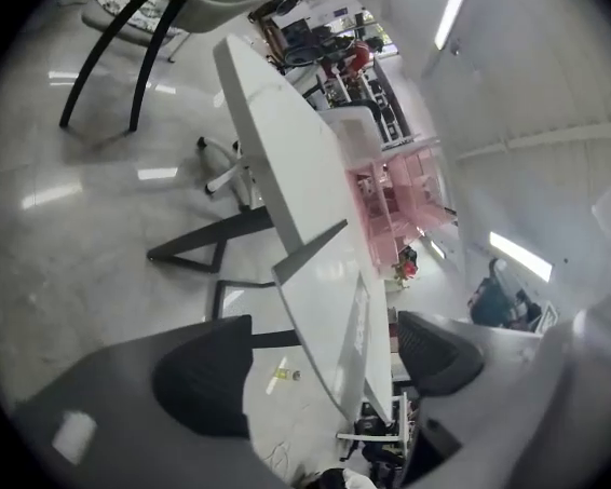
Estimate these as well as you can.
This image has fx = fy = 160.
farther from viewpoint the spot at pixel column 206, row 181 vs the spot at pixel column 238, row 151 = spot at pixel column 238, row 151
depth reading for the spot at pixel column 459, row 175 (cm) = 228.5
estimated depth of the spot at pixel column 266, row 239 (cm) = 118.5
